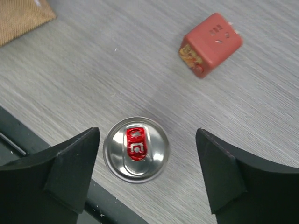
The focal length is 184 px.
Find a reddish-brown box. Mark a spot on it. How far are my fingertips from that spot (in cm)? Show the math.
Where the fingertips would meet: at (146, 133), depth ≈ 14.9 cm
Reddish-brown box: at (212, 44), depth ≈ 22.7 cm
Forward = object depth − fingertip depth = 22.7 − 14.9 = 7.8 cm
Right of the fingertips ≈ 8.1 cm
Down from the fingertips ≈ -10.2 cm
Total distance = √(forward² + right² + down²) = √(7.8² + 8.1² + (-10.2)²) = 15.2 cm
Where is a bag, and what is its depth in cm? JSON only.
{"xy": [21, 16], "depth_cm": 26.2}
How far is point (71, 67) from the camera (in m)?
0.281
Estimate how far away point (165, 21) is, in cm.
29.0
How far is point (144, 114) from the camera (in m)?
0.274
